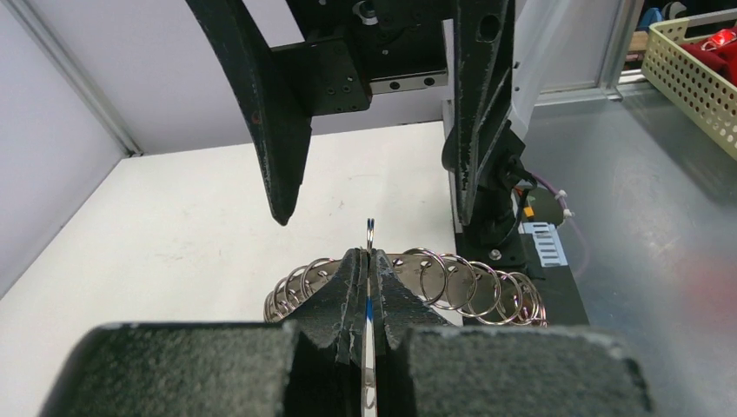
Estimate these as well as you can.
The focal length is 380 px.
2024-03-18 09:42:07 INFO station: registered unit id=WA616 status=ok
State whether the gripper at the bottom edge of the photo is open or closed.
The gripper is closed, with its fingers together.
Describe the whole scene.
A black gripper at the bottom of the view points toward a strip with a row of metal rings along it, near a plain white surface. Another black device with two pointed fingers hangs down from the top, and a black stand with cables is to the right. Beyond them are a grey floor, pale wall panels and a cream-yellow basket with red items in it.
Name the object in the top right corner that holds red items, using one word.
Basket
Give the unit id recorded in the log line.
The unit id is WA616.
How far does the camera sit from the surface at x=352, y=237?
From the viewpoint of this photo, the surface at x=352, y=237 is 20.7 inches away.
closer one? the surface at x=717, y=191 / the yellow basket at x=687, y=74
For the surface at x=717, y=191 versus the yellow basket at x=687, y=74, closer to the camera is the surface at x=717, y=191.
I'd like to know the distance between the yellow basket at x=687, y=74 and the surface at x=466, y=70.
Between the yellow basket at x=687, y=74 and the surface at x=466, y=70, the distance is 25.4 inches.
